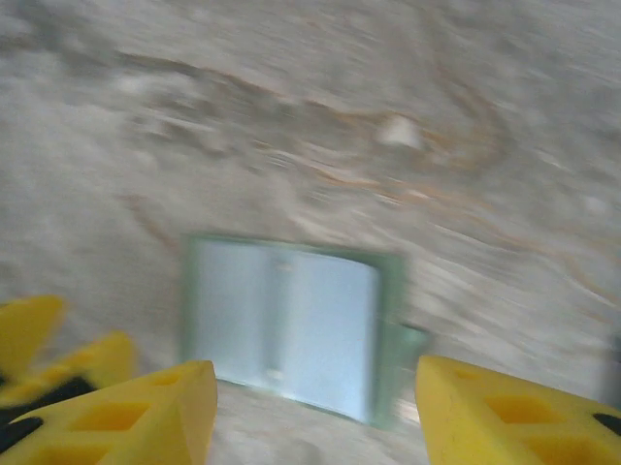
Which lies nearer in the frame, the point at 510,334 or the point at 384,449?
the point at 510,334

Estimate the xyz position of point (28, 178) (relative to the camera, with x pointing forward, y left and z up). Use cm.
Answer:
(36.4, 27.5, 5.3)

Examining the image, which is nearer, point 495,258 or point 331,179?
point 495,258

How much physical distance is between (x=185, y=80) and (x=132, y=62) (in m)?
0.06

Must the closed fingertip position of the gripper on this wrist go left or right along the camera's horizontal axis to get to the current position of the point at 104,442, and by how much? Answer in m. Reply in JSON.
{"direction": "left", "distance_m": 0.034}

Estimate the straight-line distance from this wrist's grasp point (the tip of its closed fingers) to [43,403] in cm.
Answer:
13.9

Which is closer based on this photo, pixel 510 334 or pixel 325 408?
pixel 510 334

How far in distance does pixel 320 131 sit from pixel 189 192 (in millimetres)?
112

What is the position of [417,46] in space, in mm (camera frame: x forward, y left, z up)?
(216, -61, 107)

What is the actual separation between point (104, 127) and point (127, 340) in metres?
0.20

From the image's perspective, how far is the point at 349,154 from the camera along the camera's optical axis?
0.23 m

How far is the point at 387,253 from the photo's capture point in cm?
22.4

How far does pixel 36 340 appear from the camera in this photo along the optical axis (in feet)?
0.85

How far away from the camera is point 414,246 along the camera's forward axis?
0.715 feet

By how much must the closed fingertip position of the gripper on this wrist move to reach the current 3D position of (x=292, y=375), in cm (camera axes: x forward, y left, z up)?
(15.6, 1.4, -5.9)

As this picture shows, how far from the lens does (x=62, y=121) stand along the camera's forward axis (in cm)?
34.3

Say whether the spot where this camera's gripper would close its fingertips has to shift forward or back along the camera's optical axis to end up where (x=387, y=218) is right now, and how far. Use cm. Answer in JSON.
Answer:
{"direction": "forward", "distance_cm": 13.1}

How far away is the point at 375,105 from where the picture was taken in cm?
22.6

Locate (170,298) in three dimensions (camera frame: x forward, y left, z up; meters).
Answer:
(0.293, 0.110, -0.051)

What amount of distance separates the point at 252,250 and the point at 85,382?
123mm

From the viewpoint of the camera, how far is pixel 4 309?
0.25m

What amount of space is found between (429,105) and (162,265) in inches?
8.81

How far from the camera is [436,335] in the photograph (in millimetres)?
214

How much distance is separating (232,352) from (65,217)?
209 millimetres

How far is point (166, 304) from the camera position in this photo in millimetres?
295

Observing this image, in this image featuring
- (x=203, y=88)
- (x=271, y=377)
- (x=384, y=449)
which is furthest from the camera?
(x=203, y=88)

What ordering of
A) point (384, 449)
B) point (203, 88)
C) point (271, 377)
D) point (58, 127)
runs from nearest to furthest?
1. point (384, 449)
2. point (271, 377)
3. point (203, 88)
4. point (58, 127)
